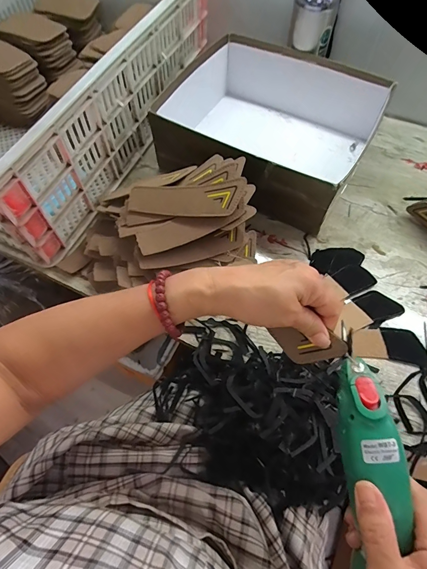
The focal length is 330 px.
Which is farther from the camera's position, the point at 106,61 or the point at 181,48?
the point at 181,48

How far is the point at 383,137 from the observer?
67.3 centimetres

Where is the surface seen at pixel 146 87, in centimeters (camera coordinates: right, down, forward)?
(-11.8, -34.7, 58.8)

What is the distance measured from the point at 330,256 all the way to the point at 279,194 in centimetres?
12.3

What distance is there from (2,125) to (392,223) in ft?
2.603

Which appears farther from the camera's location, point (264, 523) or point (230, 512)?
point (264, 523)

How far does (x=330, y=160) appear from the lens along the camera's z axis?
63.6 centimetres

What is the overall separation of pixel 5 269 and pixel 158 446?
71.9 cm

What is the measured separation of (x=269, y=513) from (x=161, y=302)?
286mm

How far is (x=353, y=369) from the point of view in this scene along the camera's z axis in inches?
10.56

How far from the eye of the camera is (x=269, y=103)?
0.707 metres

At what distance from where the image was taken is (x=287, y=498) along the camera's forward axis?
15.15 inches

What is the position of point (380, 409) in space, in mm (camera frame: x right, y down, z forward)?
(122, 91, 244)

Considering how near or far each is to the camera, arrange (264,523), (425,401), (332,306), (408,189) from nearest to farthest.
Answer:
(332,306)
(264,523)
(425,401)
(408,189)

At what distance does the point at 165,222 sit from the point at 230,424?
0.860 feet

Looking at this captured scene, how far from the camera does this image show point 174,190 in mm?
431

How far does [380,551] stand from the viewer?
0.215 metres

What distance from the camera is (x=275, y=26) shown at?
2.486ft

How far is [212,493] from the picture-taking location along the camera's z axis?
0.336 meters

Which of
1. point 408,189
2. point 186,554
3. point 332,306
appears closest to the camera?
point 186,554

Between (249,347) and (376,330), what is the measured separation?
0.180 metres

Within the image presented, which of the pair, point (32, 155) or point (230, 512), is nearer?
point (230, 512)

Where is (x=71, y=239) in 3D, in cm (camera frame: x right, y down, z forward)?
(-23.0, -7.2, 53.9)
